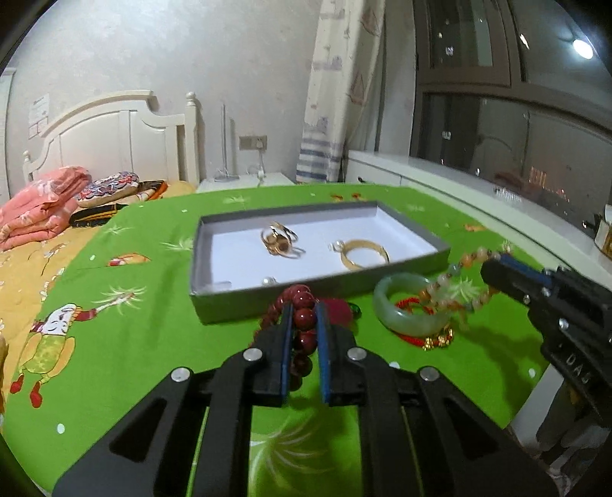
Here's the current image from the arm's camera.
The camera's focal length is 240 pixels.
Need depth of the grey tray at (317, 285) from the camera.
(A) 20 cm (B) 36 cm (C) 67 cm (D) 122 cm
A
Estimate the camera's range to the green table at (114, 337).
(A) 28 cm (B) 15 cm
B
If you measured from the camera, would the surface at (247, 64) or the surface at (279, 404) be closer?
(A) the surface at (247, 64) (B) the surface at (279, 404)
B
Work out how far the surface at (293, 63) is from the camera's viewpoint.
(A) 113 cm (B) 539 cm (C) 247 cm
A
The surface at (245, 343) is how far from the camera?
(A) 8 cm (B) 17 cm
B
The surface at (177, 365) and the surface at (332, 348): which of them is farther from the lens?
(A) the surface at (177, 365) (B) the surface at (332, 348)
A
is the camera less than 200 cm away from the surface at (224, 86)
(A) Yes (B) No
A
